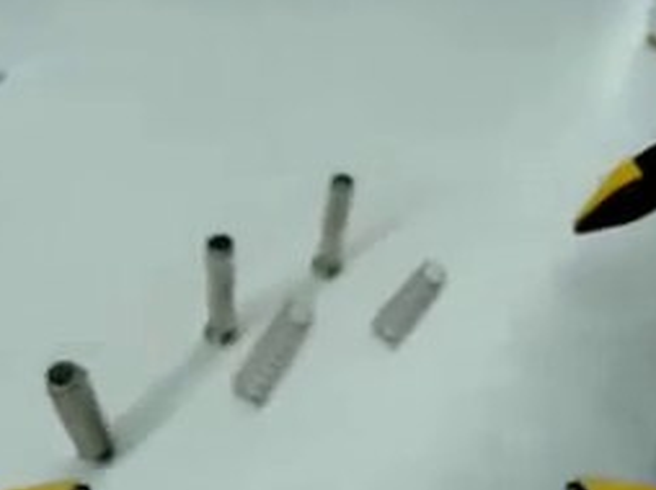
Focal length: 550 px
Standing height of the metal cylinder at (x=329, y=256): 5.5 cm.
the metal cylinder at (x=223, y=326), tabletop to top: 5.6 cm.
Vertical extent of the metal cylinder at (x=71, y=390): 5.6 cm.
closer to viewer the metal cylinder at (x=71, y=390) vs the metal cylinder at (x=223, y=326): The metal cylinder at (x=71, y=390).
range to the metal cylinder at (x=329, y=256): 27.8 cm.
